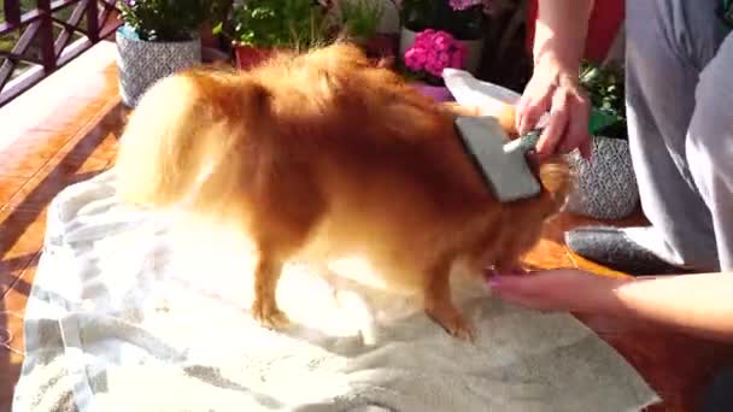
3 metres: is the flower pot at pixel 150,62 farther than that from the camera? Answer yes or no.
No.
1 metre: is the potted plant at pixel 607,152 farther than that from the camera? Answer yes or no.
Yes.
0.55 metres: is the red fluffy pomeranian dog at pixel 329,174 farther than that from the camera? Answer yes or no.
Yes.
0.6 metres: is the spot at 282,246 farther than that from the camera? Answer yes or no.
Yes.
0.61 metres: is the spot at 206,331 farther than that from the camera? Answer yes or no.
Yes.
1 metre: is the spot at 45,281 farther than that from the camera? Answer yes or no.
Yes.
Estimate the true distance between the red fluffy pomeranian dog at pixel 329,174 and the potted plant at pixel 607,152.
About 0.58 metres.
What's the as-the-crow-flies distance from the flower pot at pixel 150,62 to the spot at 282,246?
About 0.68 metres.
